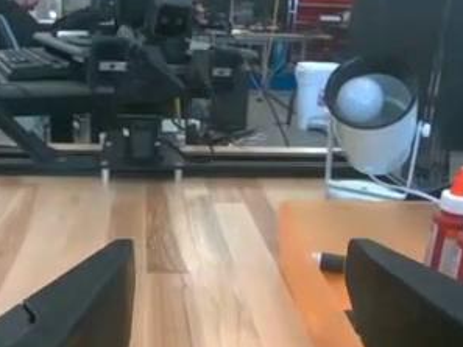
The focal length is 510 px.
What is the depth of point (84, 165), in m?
0.75
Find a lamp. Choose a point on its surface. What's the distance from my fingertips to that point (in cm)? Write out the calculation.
Where the fingertips would meet: at (242, 257), depth ≈ 10.9 cm
Lamp: at (376, 131), depth ≈ 62.6 cm
Ahead = object depth - fingertip depth = 62.6 - 10.9 = 51.7 cm
Right of the fingertips ≈ 21.6 cm
Down from the fingertips ≈ -6.7 cm
Straight-line distance = sqrt(ahead^2 + right^2 + down^2) = sqrt(51.7^2 + 21.6^2 + (-6.7)^2) = 56.4 cm
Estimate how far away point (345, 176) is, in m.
0.80
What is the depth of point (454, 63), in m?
3.56
